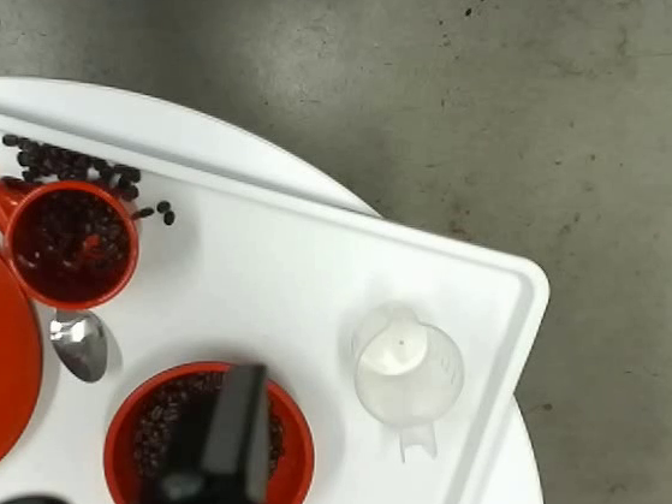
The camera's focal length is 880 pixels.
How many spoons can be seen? One.
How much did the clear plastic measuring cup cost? Can't tell from the photo.
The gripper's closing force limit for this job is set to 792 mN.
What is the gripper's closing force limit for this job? 792 mN.
In this photo, does point (250, 18) lie less than 350 centimetres from the point the shot was taken from? Write 1 for yes and 0 for no. 1
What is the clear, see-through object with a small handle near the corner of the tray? It is a clear plastic measuring cup.
Give me the direct distance from the tray at pixel (251, 276) to point (134, 297). A rough figure will do. Write numbers in words. Nine centimetres.
Give me the direct distance from point (380, 23) to point (250, 18). A rough figure will do. Write numbers in words. Twenty-one centimetres.
